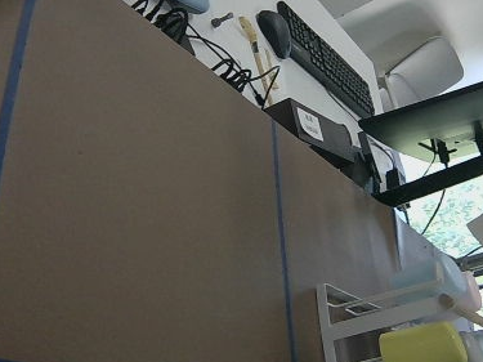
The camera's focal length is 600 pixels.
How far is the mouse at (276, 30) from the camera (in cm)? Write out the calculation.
Actual size ≈ 10.1 cm
Edge pixels: (264, 11), (290, 52)
Size in pixels = √((290 - 264)² + (52 - 11)²) = 49 px
Depth = focal length × actual size / size in pixels = 600 × 10.1 / 49 = 123.7 cm
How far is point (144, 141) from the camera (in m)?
0.61
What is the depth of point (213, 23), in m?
1.05
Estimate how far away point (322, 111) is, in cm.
135.2
